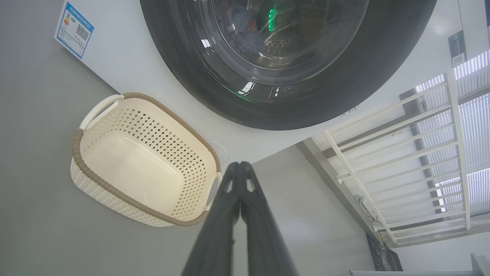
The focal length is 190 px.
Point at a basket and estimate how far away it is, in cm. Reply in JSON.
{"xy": [145, 169], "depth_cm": 47.9}
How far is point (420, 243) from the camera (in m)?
1.976
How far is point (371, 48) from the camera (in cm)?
30.4
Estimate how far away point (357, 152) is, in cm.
153.9
